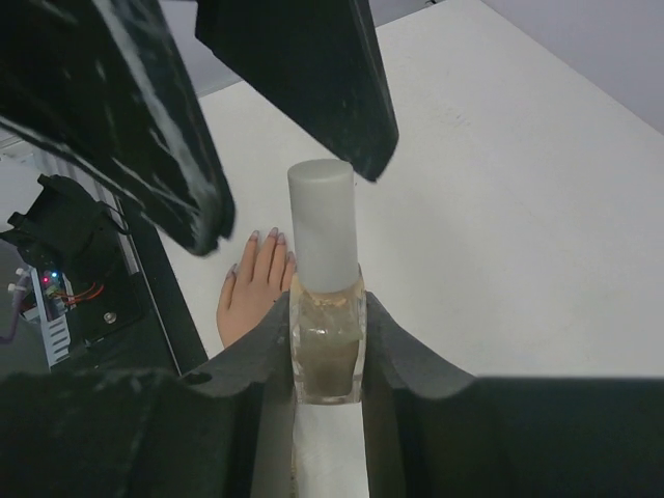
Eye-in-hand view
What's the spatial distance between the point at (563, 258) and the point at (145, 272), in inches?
Around 20.8 in
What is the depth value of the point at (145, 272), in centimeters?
Around 52.0 cm
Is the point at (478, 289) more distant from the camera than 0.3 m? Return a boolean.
True
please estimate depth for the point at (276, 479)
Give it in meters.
Around 0.089 m
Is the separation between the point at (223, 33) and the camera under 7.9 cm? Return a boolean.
False
